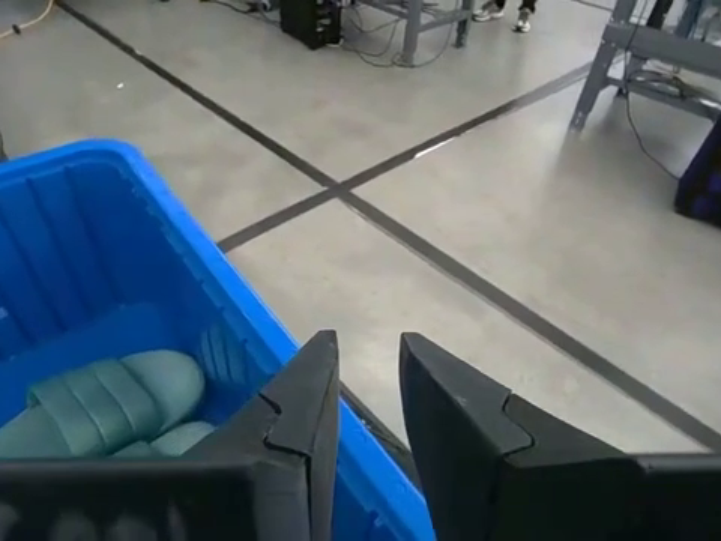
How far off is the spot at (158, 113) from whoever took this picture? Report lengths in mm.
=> About 2636 mm.
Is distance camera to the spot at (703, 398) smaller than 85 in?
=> Yes.
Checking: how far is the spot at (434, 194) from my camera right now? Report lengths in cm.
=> About 228 cm.
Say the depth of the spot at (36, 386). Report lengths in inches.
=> About 16 in.
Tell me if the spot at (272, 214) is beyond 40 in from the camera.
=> Yes.
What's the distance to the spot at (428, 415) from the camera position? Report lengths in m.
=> About 0.09 m.
